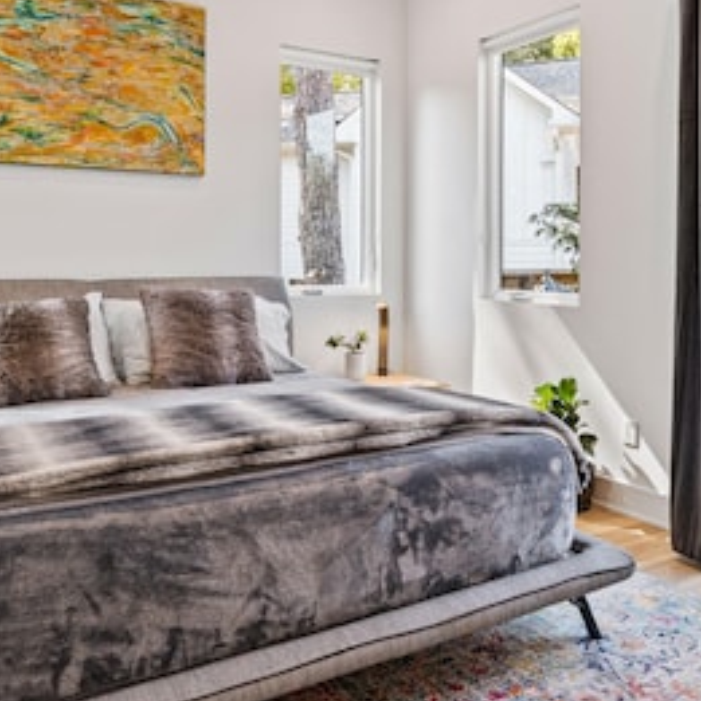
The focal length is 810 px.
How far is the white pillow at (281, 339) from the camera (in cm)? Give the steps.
Endpoints: (264, 297), (280, 374)
Real span: about 37.6 cm
Span in the image = sqrt((280 - 264)^2 + (374 - 297)^2) = 79 px
Distance from the camera = focal length * real span / span in the image = 810 * 37.6 / 79 = 385.5 cm
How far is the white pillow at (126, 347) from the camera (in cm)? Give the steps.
Endpoints: (120, 298), (137, 386)
Real span: about 38.7 cm
Span in the image = sqrt((137 - 120)^2 + (386 - 298)^2) = 90 px
Distance from the camera = focal length * real span / span in the image = 810 * 38.7 / 90 = 348.3 cm
